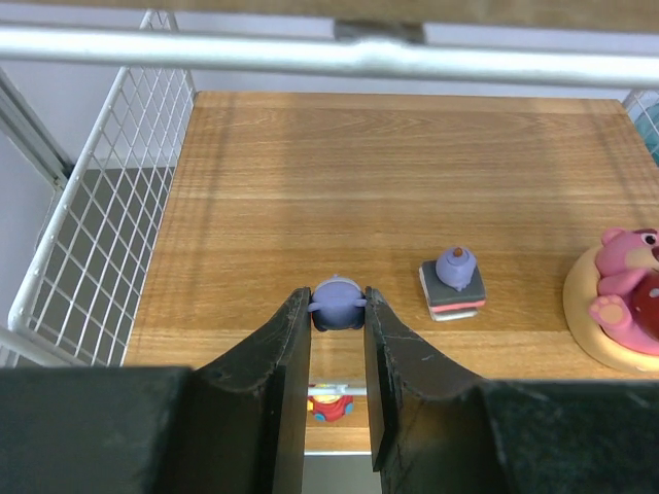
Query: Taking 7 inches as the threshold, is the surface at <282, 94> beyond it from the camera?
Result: Yes
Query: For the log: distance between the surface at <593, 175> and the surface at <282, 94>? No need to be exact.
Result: Around 8 inches
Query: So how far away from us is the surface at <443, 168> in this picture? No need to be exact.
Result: Around 9 inches
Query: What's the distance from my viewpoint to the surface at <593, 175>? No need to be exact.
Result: Around 9 inches
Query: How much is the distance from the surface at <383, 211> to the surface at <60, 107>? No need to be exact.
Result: Around 20 inches
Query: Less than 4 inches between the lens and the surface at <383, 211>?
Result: No
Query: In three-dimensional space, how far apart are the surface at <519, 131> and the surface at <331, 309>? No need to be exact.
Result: Around 8 inches
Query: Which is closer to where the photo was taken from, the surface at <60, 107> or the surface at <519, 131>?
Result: The surface at <519, 131>
